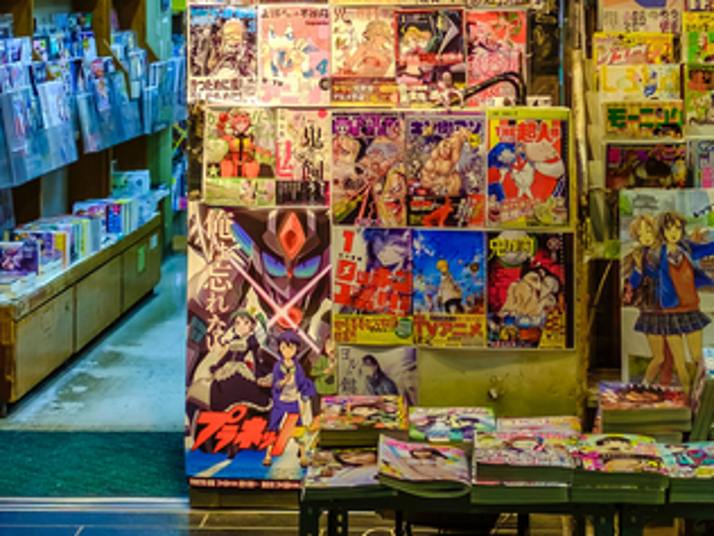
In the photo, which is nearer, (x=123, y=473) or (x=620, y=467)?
(x=620, y=467)

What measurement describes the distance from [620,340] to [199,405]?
1358 mm

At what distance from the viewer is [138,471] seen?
210 inches

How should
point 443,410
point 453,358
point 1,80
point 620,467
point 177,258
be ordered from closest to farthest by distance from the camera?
point 620,467 → point 443,410 → point 453,358 → point 1,80 → point 177,258

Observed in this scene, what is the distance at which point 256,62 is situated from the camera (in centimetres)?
470

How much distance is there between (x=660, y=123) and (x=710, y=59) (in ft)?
1.15

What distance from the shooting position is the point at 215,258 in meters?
4.75

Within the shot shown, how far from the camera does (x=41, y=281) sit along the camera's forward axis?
670 centimetres

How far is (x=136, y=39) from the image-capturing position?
31.4ft

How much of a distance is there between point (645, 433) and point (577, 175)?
973 millimetres

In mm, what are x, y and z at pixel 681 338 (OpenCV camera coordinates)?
(902, 195, 4129)

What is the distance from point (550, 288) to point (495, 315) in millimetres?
180

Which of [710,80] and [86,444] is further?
[86,444]

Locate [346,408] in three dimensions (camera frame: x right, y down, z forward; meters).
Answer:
(-0.02, 0.35, 3.74)

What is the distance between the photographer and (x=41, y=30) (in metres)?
8.00

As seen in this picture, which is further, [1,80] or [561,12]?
[1,80]

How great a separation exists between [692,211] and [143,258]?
501cm

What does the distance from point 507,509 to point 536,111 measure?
1504mm

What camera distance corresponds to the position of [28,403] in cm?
642

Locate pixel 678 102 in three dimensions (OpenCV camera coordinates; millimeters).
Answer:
(920, -471, 4243)

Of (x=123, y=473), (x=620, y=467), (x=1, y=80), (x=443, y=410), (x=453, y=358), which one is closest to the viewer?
(x=620, y=467)

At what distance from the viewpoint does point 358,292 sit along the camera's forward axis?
4519mm

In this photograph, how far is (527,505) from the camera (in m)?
3.23
